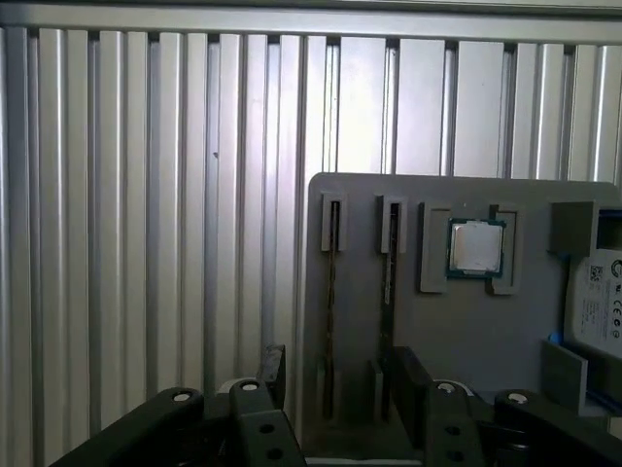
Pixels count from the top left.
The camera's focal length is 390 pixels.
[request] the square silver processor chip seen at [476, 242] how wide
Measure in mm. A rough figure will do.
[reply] 33mm.
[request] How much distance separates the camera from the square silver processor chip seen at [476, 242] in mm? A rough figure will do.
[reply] 240mm.
